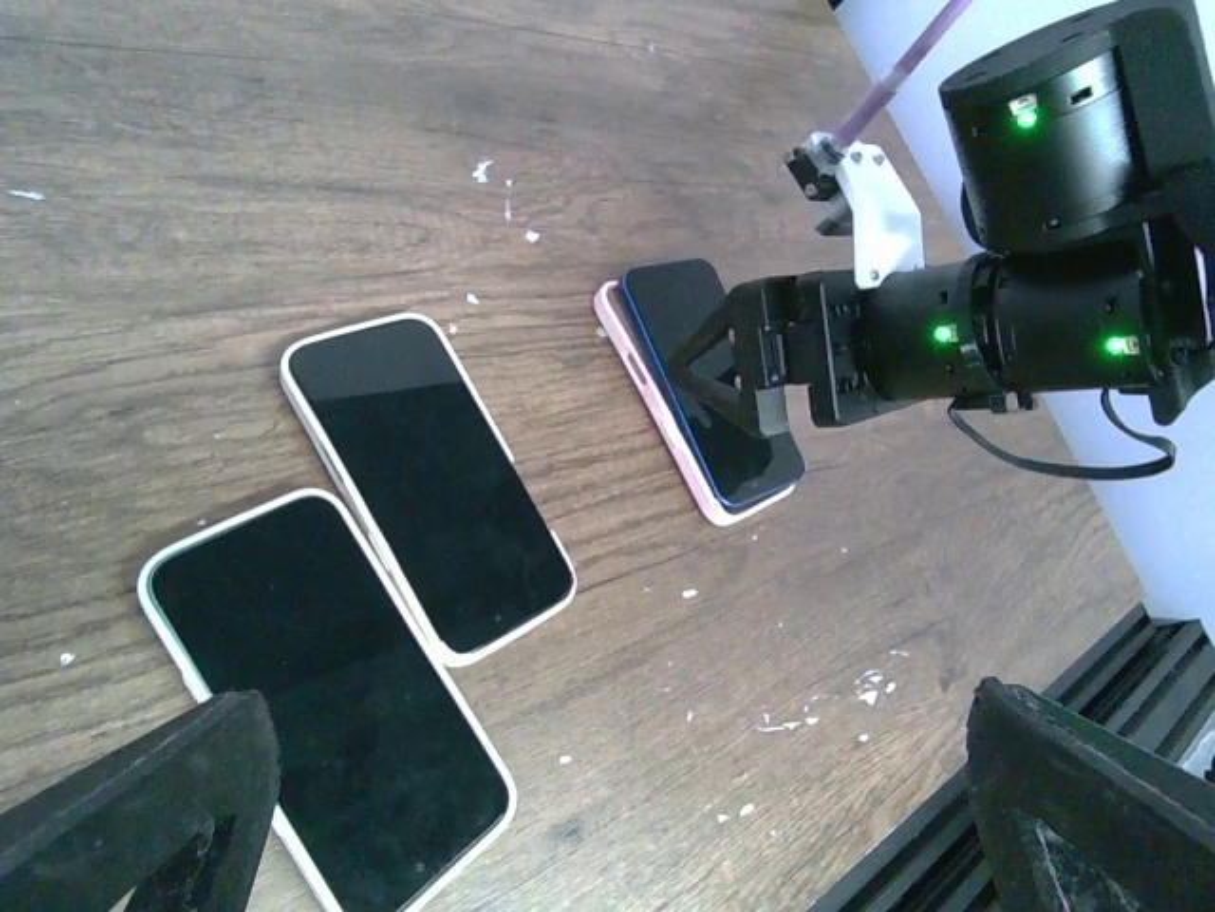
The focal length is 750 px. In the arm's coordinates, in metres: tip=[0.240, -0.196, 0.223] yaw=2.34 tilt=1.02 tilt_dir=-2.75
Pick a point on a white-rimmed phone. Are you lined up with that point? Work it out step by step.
White-rimmed phone: at (382, 394)
Spot straight below the gripper: (312, 801)
Offset right in the image ≈ 0.001 m
Offset up in the image ≈ 0.161 m
Image right, in the arm's axes = (cos(yaw), sin(yaw)) = (cos(2.34), sin(2.34)) = (-0.696, 0.718)
Image up, in the arm's axes = (-sin(yaw), cos(yaw)) = (-0.718, -0.696)
Move = offset right * image right + offset up * image up = 0.001 * (-0.696, 0.718) + 0.161 * (-0.718, -0.696) = (-0.116, -0.111) m
New position = tip + move = (0.240, -0.196) + (-0.116, -0.111) = (0.124, -0.307) m
Distance to move = sqrt((-0.116)^2 + (-0.111)^2) = 0.161 m
Lined up (within 0.02 m)? 0.161 >= 0.02, so no
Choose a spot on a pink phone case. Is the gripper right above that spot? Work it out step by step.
Pink phone case: at (614, 323)
Spot straight below the gripper: (312, 801)
Offset right in the image ≈ 0.118 m
Offset up in the image ≈ 0.244 m
Image right, in the arm's axes = (cos(yaw), sin(yaw)) = (cos(2.34), sin(2.34)) = (-0.696, 0.718)
Image up, in the arm's axes = (-sin(yaw), cos(yaw)) = (-0.718, -0.696)
Move = offset right * image right + offset up * image up = 0.118 * (-0.696, 0.718) + 0.244 * (-0.718, -0.696) = (-0.257, -0.085) m
New position = tip + move = (0.240, -0.196) + (-0.257, -0.085) = (-0.017, -0.281) m
Distance to move = sqrt((-0.257)^2 + (-0.085)^2) = 0.271 m
Lined up (within 0.02 m)? 0.271 >= 0.02, so no
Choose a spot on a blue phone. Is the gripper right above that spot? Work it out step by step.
Blue phone: at (669, 295)
Spot straight below the gripper: (312, 801)
Offset right in the image ≈ 0.149 m
Offset up in the image ≈ 0.270 m
Image right, in the arm's axes = (cos(yaw), sin(yaw)) = (cos(2.34), sin(2.34)) = (-0.696, 0.718)
Image up, in the arm's axes = (-sin(yaw), cos(yaw)) = (-0.718, -0.696)
Move = offset right * image right + offset up * image up = 0.149 * (-0.696, 0.718) + 0.270 * (-0.718, -0.696) = (-0.298, -0.081) m
New position = tip + move = (0.240, -0.196) + (-0.298, -0.081) = (-0.058, -0.277) m
Distance to move = sqrt((-0.298)^2 + (-0.081)^2) = 0.309 m
Lined up (within 0.02 m)? 0.309 >= 0.02, so no
